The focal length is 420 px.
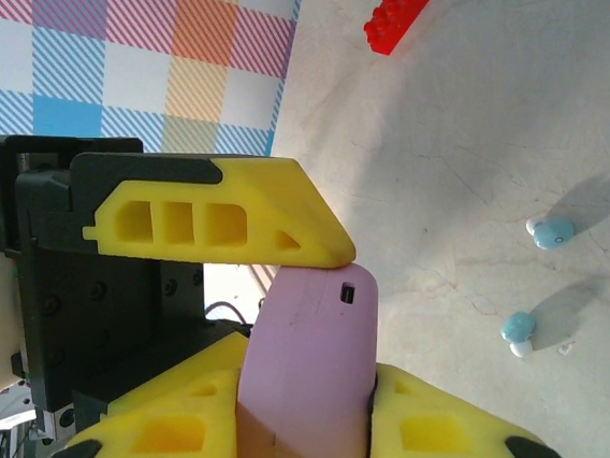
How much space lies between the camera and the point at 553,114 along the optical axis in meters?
0.257

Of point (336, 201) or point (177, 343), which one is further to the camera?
point (336, 201)

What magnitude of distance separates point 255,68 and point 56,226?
2.024 feet

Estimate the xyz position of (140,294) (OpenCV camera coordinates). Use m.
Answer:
(-0.058, 0.023, 0.146)

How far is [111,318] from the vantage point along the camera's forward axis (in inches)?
5.40

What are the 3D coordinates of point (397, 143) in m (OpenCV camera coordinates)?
(0.085, -0.078, 0.389)

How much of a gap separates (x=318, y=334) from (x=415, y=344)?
0.299 m

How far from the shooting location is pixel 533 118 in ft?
0.883

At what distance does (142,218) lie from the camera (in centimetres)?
10.7

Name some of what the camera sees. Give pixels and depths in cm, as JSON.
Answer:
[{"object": "pink case", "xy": [310, 372], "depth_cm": 7.5}]

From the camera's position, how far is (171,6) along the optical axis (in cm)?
59.0

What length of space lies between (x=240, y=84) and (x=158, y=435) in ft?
2.176

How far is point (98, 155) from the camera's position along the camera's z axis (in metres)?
0.102

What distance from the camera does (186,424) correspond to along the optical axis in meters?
0.069

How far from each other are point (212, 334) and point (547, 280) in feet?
0.674

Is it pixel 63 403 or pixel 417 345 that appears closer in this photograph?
pixel 63 403

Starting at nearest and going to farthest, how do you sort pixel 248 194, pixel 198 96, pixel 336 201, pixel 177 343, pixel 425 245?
pixel 248 194 → pixel 177 343 → pixel 425 245 → pixel 336 201 → pixel 198 96

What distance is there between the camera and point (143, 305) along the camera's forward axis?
0.487 ft
